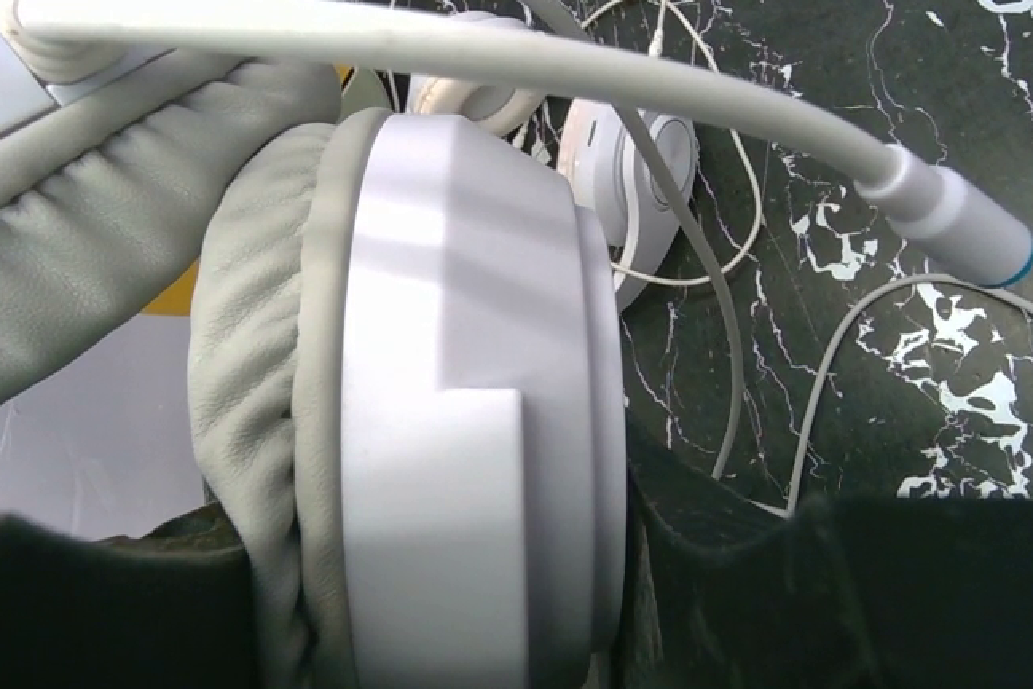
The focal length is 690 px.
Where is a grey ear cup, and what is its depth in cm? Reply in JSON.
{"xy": [29, 244], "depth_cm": 9.4}
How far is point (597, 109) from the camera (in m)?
0.327
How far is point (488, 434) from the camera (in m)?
0.077
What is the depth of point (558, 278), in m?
0.089
